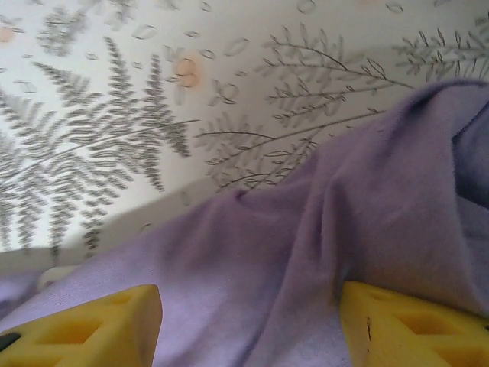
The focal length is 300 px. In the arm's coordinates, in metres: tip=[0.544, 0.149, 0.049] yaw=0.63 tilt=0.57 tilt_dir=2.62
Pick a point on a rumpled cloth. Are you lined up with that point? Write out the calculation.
Rumpled cloth: at (321, 245)
Going straight down, the gripper lands at: (259, 285)
Offset right in the picture ~ 0.022 m
Offset up in the picture ~ 0.015 m
Picture right, in the arm's axes = (cos(yaw), sin(yaw)) = (cos(0.63), sin(0.63)) = (0.808, 0.589)
Picture up, in the arm's axes = (-sin(yaw), cos(yaw)) = (-0.589, 0.808)
Move = offset right * picture right + offset up * picture up = 0.022 * (0.808, 0.589) + 0.015 * (-0.589, 0.808) = (0.009, 0.025) m
New position = tip + move = (0.544, 0.149) + (0.009, 0.025) = (0.553, 0.174) m
Length of the move = sqrt(0.009**2 + 0.025**2) = 0.027 m
Lined up (within 0.02 m)? 0.027 >= 0.02, so no
